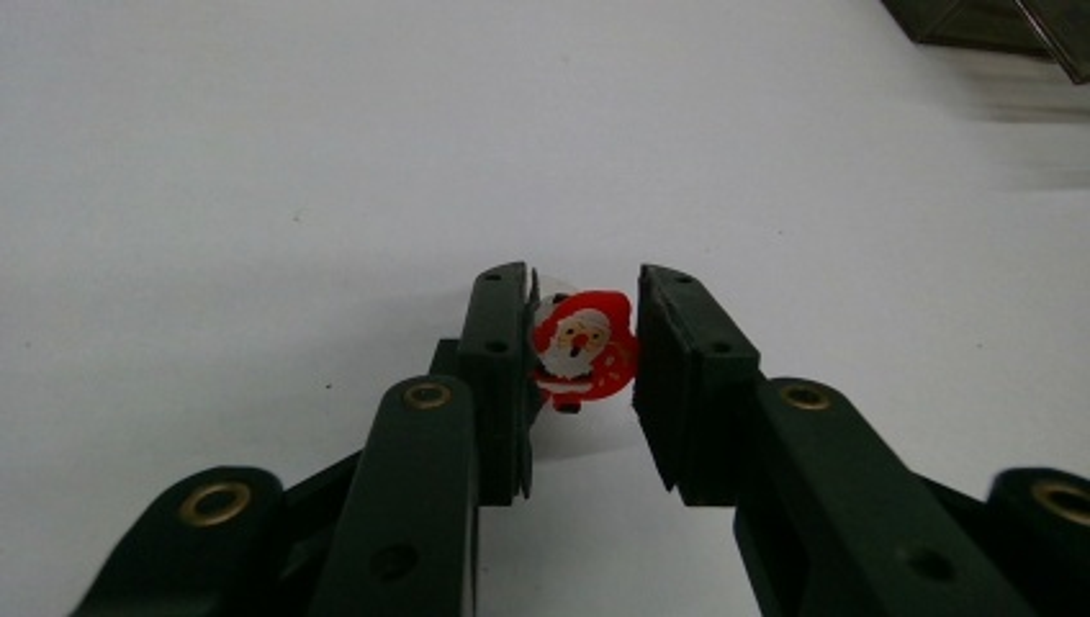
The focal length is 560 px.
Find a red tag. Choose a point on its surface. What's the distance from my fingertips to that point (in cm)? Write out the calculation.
Where the fingertips would meet: at (595, 340), depth ≈ 11.2 cm
Red tag: at (584, 340), depth ≈ 10.1 cm
Ahead = object depth - fingertip depth = 10.1 - 11.2 = -1.1 cm
Right of the fingertips ≈ -0.3 cm
Down from the fingertips ≈ -0.1 cm
Straight-line distance = √(ahead² + right² + down²) = √((-1.1)² + (-0.3)² + (-0.1)²) = 1.1 cm
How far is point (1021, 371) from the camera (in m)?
0.178
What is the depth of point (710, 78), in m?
0.202
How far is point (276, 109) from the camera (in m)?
0.139
